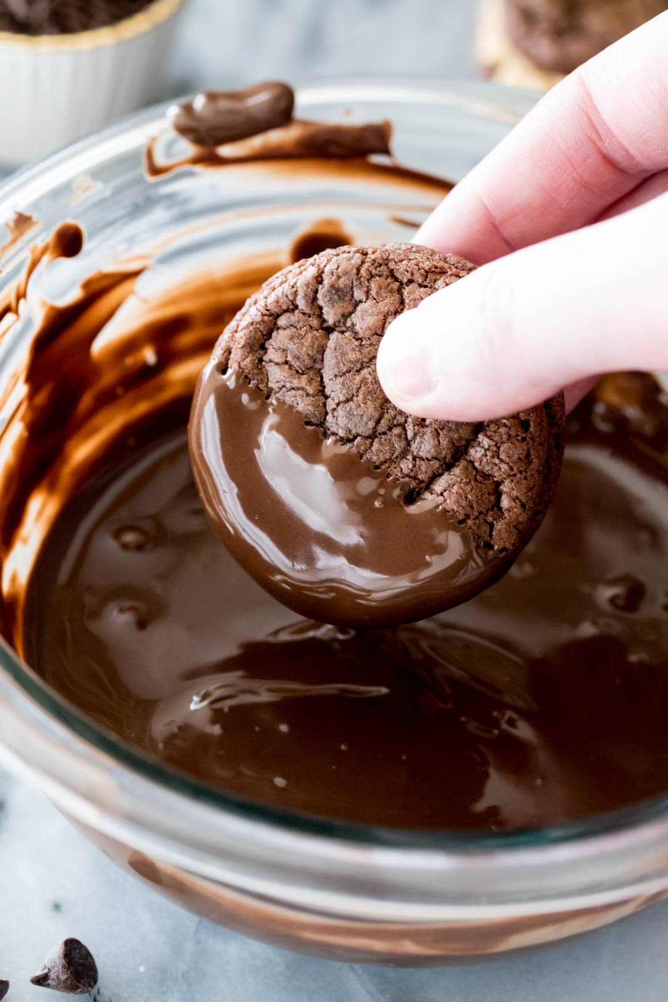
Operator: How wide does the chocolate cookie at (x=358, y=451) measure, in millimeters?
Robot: roughly 53 mm
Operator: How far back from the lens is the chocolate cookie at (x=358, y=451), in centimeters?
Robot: About 24.0 cm.
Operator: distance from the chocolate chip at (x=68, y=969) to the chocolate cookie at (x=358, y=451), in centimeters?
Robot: Approximately 8.6 cm.
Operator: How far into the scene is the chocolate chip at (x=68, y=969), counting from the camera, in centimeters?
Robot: About 24.2 cm from the camera.
